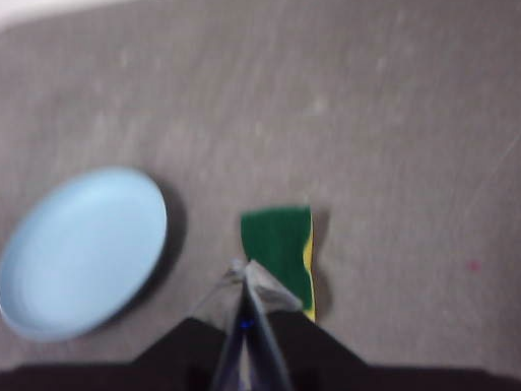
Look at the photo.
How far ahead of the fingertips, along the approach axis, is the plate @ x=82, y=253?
331 mm or so.
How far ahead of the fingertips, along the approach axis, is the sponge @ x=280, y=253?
233 mm or so.
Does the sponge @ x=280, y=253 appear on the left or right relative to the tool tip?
Easy: right.
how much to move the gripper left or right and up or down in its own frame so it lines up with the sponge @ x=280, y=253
It's 31 mm to the right and 124 mm down in the gripper's frame.
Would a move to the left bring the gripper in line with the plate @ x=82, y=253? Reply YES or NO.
YES
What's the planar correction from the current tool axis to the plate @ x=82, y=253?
Aligning the claw with the plate @ x=82, y=253 in gripper coordinates takes 179 mm to the left and 178 mm down.
